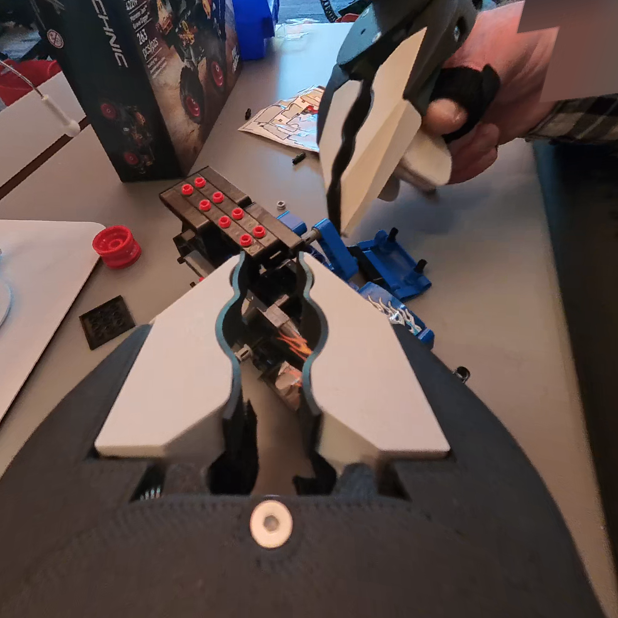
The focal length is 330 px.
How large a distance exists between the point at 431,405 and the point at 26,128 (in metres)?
0.578

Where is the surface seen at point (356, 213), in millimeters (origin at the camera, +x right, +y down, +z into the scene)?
(22, -47, 165)

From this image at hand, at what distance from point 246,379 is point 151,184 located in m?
0.236

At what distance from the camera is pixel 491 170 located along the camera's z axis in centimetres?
30.5

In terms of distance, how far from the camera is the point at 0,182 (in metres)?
0.329

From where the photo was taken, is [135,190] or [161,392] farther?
[135,190]

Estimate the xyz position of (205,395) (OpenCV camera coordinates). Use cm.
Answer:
(-2.3, 1.9, 7.2)

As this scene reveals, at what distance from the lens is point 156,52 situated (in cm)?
24.7

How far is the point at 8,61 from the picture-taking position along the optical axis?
5.593 ft

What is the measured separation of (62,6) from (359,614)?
1.038 ft

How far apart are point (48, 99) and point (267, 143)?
0.211m

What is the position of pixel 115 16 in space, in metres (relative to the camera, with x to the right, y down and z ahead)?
(-0.135, -0.203, 0.209)

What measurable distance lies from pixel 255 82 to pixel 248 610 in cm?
52.0

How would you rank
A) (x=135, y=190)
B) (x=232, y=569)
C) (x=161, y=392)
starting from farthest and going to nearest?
1. (x=135, y=190)
2. (x=161, y=392)
3. (x=232, y=569)

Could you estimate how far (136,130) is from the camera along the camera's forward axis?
10.78 inches

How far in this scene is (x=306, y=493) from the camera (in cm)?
17.0

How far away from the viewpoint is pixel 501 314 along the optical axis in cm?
22.6

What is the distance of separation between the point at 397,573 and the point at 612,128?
1.026 feet

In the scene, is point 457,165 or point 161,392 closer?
point 161,392

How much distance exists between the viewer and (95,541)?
4.6 centimetres

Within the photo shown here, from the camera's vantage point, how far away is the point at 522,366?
207 mm

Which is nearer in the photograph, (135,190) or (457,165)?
(457,165)

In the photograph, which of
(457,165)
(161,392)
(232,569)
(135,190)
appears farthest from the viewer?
(135,190)
